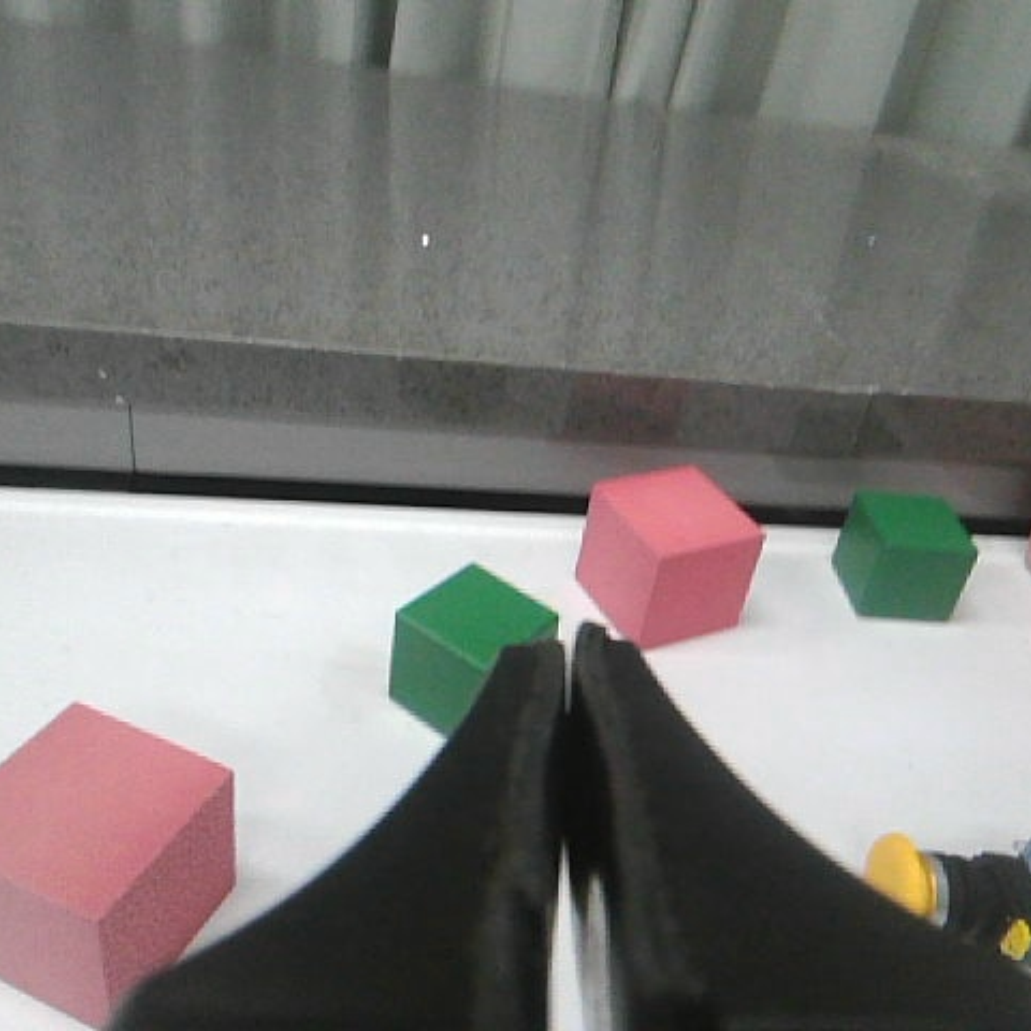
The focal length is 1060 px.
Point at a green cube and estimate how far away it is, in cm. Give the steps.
Position in the image: (452, 632)
Edge pixels: (393, 699), (514, 588)
Size in pixels = √((514 − 393)² + (699 − 588)²) = 164 px
Real size ≈ 6.7 cm
Distance from the camera = focal length × real size ÷ size in pixels = 1060 × 6.7 ÷ 164 = 43.3 cm
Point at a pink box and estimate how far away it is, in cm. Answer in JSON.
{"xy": [80, 864], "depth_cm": 29.8}
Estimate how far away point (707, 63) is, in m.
1.03
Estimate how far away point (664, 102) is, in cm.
103.8
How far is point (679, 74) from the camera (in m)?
1.03
